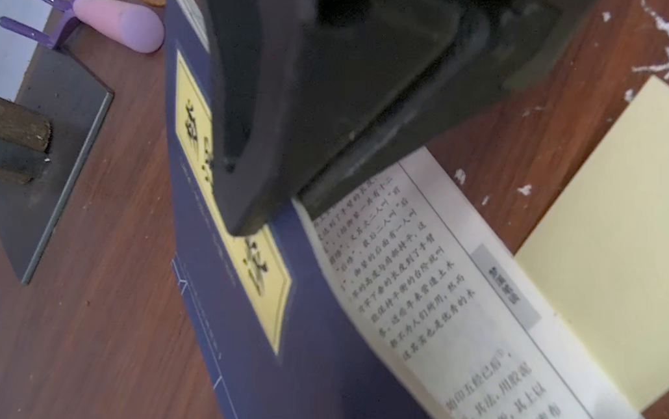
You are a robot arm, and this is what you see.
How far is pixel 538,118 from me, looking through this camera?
134 millimetres.
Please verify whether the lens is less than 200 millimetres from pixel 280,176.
Yes.
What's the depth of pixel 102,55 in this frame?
368 millimetres.
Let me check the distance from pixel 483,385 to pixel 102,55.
356 millimetres.
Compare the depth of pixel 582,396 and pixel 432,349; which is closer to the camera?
Pixel 582,396.
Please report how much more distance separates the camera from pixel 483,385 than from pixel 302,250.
37 millimetres.
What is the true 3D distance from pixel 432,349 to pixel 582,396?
49 millimetres.
